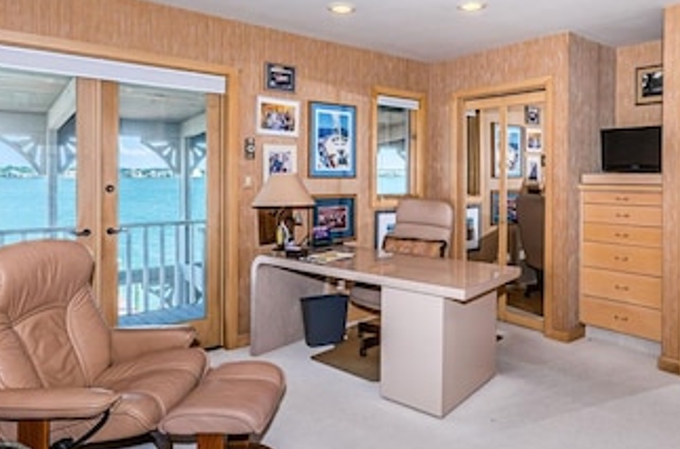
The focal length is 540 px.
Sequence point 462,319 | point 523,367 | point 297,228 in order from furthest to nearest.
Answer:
point 297,228
point 523,367
point 462,319

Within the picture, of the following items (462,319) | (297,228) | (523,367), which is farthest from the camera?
(297,228)

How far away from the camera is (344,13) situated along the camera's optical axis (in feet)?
12.8

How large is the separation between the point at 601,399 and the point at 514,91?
2.69 meters

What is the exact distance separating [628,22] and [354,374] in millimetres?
3265

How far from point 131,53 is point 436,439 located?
10.0 ft

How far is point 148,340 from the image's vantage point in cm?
293

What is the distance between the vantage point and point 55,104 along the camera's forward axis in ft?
11.7

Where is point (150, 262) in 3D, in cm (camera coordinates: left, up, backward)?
(133, -26, -405)

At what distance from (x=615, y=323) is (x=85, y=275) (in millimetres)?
3705

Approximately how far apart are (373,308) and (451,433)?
50.6 inches

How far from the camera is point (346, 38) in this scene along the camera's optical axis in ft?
15.1

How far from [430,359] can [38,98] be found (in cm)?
287

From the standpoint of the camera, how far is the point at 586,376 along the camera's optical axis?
3.55m

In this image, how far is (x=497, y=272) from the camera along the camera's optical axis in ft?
10.5

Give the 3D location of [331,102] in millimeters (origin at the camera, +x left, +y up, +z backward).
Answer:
(46, 1087, -4757)

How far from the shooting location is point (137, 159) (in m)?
3.90

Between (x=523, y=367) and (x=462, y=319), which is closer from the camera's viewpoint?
(x=462, y=319)

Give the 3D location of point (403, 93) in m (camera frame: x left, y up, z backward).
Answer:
(-0.65, 1.29, -5.21)

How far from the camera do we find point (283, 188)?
3.84 meters

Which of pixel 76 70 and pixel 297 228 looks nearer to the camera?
pixel 76 70

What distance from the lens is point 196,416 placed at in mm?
2232

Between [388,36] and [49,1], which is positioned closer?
[49,1]
